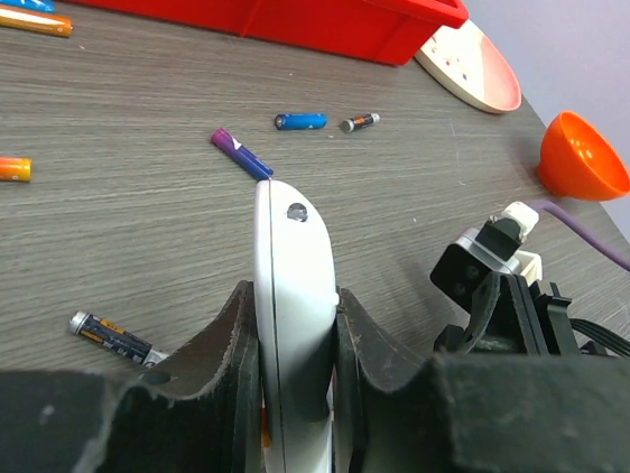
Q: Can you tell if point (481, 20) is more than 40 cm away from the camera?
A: Yes
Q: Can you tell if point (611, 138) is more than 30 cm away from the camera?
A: Yes
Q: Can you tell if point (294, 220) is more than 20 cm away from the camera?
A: No
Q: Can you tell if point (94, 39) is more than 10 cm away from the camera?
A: Yes
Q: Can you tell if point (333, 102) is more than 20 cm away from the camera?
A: Yes
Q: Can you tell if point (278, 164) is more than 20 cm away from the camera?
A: Yes
